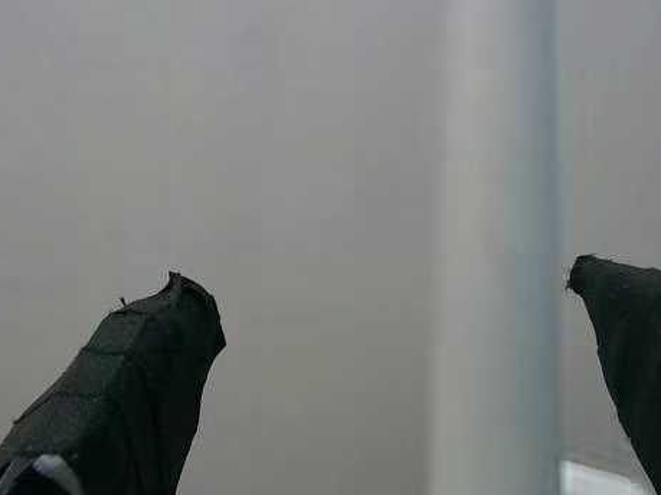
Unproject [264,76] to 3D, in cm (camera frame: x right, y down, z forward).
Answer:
(-4.0, -10.2, 35.2)

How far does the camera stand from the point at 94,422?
65 millimetres

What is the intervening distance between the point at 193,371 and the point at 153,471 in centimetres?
1.9

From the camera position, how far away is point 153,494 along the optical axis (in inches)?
3.07

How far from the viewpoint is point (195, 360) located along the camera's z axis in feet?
0.311

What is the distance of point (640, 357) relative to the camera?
0.084m

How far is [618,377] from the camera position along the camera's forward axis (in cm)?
9.0

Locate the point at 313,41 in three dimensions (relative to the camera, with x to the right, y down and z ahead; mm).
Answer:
(-10, -122, 345)

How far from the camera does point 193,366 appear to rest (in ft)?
0.309

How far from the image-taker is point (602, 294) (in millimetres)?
98

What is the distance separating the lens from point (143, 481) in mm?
75

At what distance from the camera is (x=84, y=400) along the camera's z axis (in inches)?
2.65

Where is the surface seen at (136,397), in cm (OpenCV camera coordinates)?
(-2.4, 1.8, 7.3)
